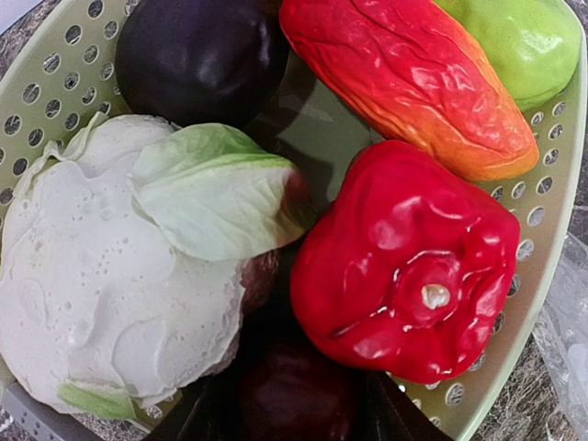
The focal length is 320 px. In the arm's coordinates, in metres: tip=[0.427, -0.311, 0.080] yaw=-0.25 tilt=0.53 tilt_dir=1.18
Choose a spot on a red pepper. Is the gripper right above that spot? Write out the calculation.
Red pepper: at (402, 273)
Going straight down, the gripper lands at: (293, 388)
Error right in the picture ≈ 0.028 m
Error up in the picture ≈ 0.038 m
Picture right, in the arm's axes = (cos(yaw), sin(yaw)) = (cos(-0.25), sin(-0.25)) = (0.969, -0.247)
Picture up, in the arm's axes = (-sin(yaw), cos(yaw)) = (0.247, 0.969)
Move = error right × picture right + error up × picture up = 0.028 × (0.969, -0.247) + 0.038 × (0.247, 0.969) = (0.037, 0.030) m
Target = tip + move = (0.427, -0.311) + (0.037, 0.030) = (0.464, -0.281) m
Distance to move = √(0.037² + 0.030²) = 0.048 m
Lined up (within 0.02 m)? 0.048 ≥ 0.02, so no
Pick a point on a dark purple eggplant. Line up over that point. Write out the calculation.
Dark purple eggplant: at (197, 62)
Going straight down, the gripper lands at: (293, 388)
Error right in the picture ≈ -0.033 m
Error up in the picture ≈ 0.111 m
Picture right, in the arm's axes = (cos(yaw), sin(yaw)) = (cos(-0.25), sin(-0.25)) = (0.969, -0.247)
Picture up, in the arm's axes = (-sin(yaw), cos(yaw)) = (0.247, 0.969)
Move = error right × picture right + error up × picture up = -0.033 × (0.969, -0.247) + 0.111 × (0.247, 0.969) = (-0.005, 0.116) m
Target = tip + move = (0.427, -0.311) + (-0.005, 0.116) = (0.422, -0.195) m
Distance to move = √((-0.005)² + 0.116²) = 0.116 m
Lined up before moving (within 0.02 m)? 0.116 ≥ 0.02, so no
